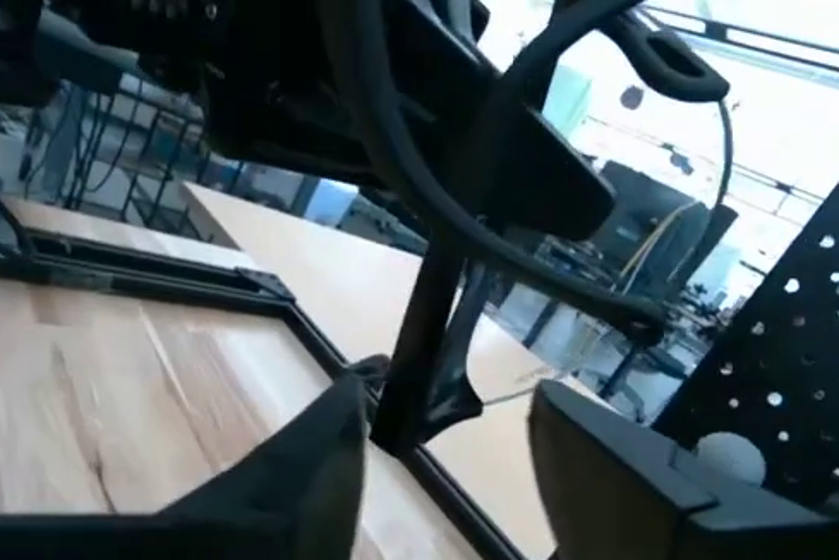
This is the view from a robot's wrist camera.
fingertips to the peg board at x=814, y=380 under 40 cm? Return a boolean.
=> true
